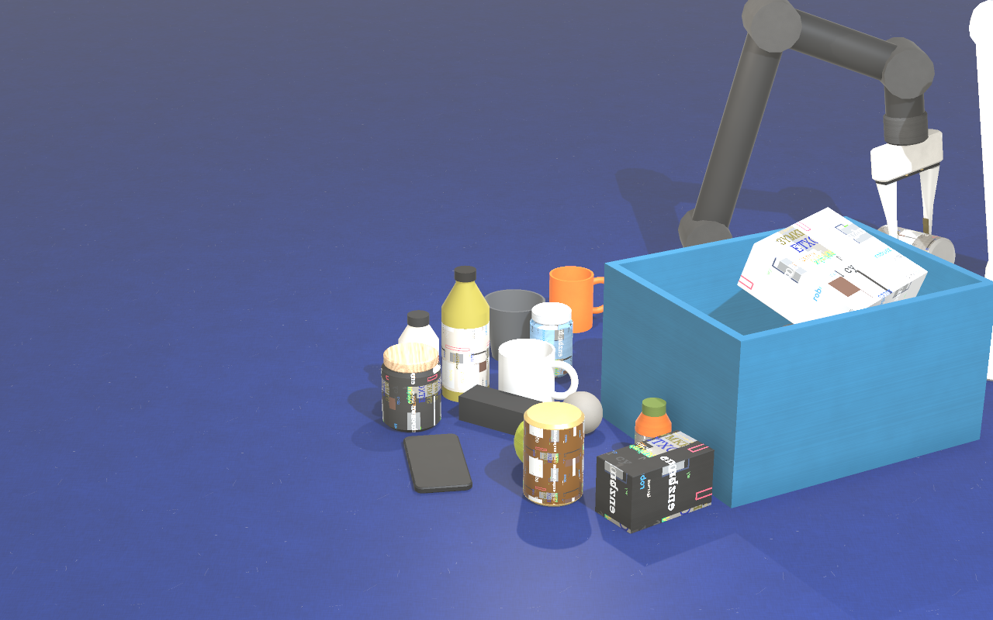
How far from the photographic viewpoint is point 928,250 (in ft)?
8.841

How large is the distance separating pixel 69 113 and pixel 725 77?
1.479 meters

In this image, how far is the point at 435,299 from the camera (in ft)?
9.180

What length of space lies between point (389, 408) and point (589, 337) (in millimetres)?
428

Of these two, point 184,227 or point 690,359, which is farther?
point 184,227

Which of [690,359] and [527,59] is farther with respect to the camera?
[527,59]

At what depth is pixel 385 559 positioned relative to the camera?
2.040 metres

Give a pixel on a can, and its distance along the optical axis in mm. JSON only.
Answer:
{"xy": [553, 453], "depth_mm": 2130}

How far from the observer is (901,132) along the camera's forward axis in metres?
2.663

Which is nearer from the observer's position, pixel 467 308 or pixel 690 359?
pixel 690 359

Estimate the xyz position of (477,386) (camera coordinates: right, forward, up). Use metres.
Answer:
(-0.026, 2.404, -0.103)

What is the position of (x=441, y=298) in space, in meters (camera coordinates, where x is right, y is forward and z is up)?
(-0.086, 2.801, 0.018)

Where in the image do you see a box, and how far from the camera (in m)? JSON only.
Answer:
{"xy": [827, 270], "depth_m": 2.239}

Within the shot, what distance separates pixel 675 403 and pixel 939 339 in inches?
13.49

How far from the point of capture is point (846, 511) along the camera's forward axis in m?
2.153

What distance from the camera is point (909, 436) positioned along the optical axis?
7.449 feet

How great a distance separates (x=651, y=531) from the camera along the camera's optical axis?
2105mm

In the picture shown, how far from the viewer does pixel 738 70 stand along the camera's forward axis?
8.646 feet

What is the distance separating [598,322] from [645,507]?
25.52 inches
